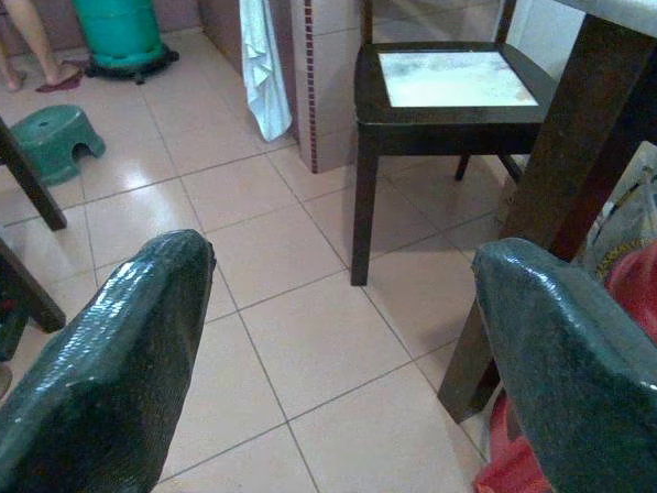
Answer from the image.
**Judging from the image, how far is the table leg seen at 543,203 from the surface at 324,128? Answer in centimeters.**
85.5 cm

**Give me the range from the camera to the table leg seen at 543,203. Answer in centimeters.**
44.9 cm

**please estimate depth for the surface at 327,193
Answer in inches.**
49.1 in

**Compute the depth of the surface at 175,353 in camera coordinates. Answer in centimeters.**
7.9 cm

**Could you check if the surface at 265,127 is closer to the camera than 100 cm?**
nope

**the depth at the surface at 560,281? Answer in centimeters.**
7.5 cm

